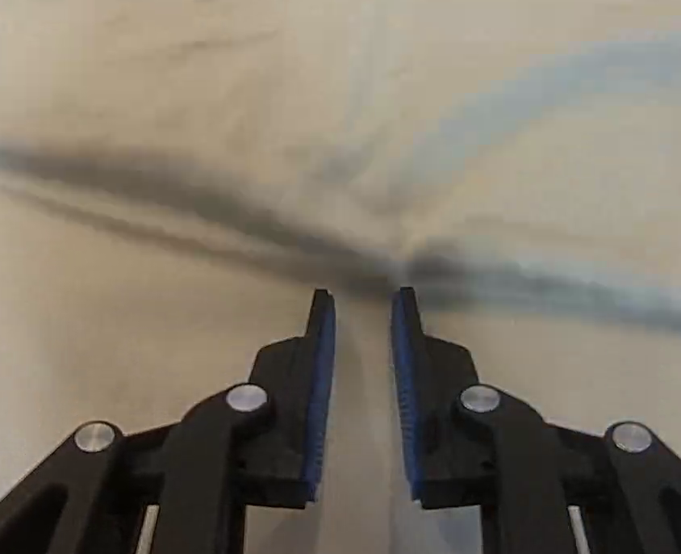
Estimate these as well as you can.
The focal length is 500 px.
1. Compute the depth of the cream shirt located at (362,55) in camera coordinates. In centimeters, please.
15.1 centimeters
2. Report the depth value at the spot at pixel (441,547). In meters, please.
0.099 meters
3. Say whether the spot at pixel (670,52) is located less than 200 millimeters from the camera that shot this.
Yes
